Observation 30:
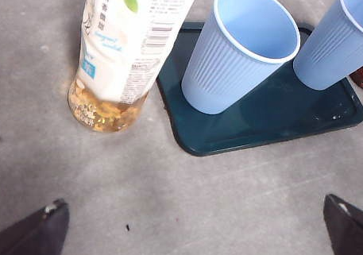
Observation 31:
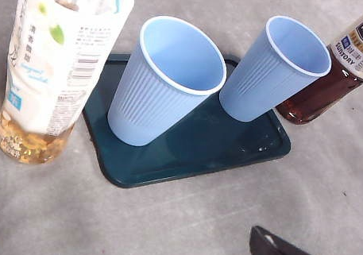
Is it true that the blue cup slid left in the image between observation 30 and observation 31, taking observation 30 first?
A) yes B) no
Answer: A) yes
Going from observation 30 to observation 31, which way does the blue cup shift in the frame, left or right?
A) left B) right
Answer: A) left
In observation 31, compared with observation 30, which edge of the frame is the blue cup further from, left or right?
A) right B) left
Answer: A) right
